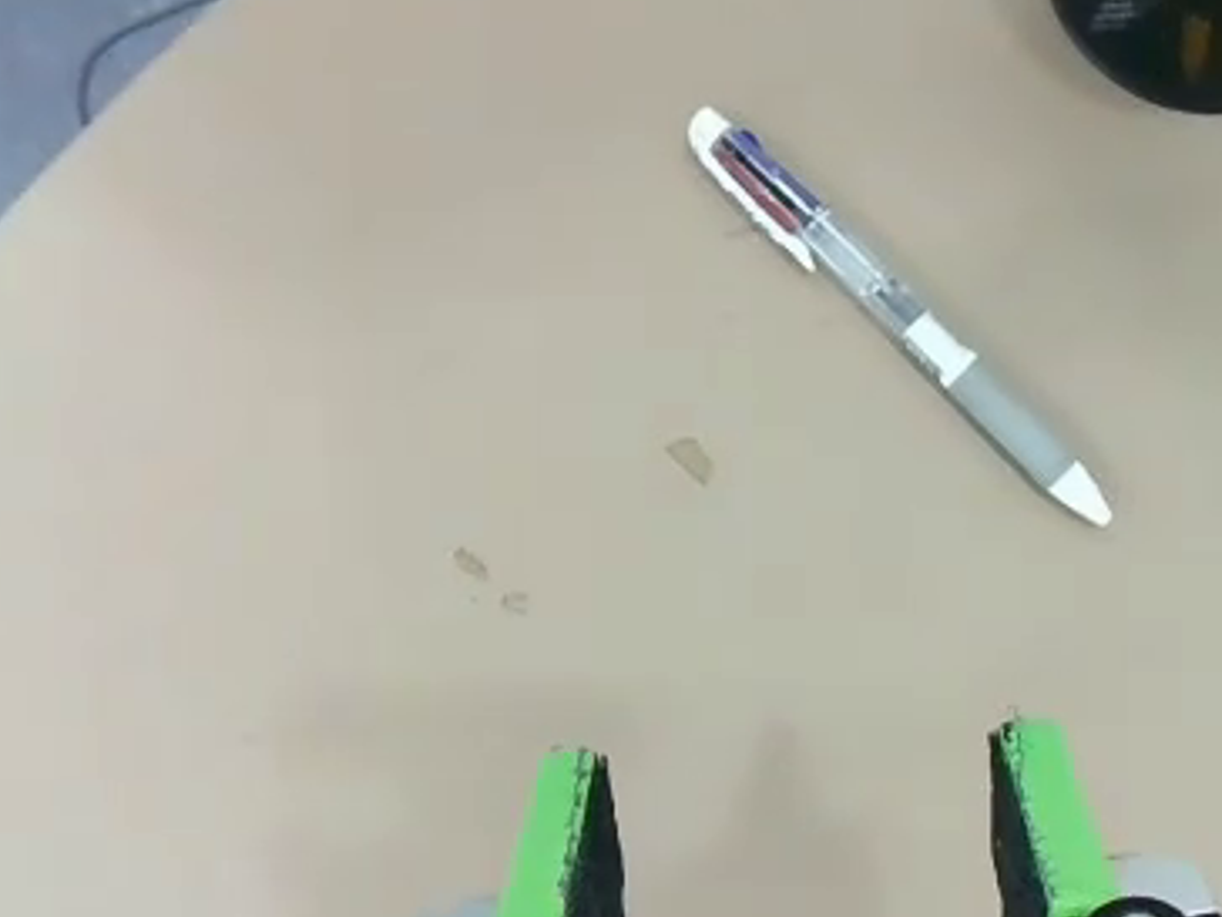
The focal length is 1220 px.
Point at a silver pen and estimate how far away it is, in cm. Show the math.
Position in the image: (770, 196)
Edges: (694, 117), (1103, 526)
Size in pixels = sqrt((1103 - 694)^2 + (526 - 117)^2) = 578 px
True size ≈ 14.3 cm
Depth = focal length * true size / size in pixels = 1220 * 14.3 / 578 = 30.2 cm
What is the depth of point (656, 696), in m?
0.28
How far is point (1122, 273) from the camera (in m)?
0.30
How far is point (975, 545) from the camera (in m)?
0.29
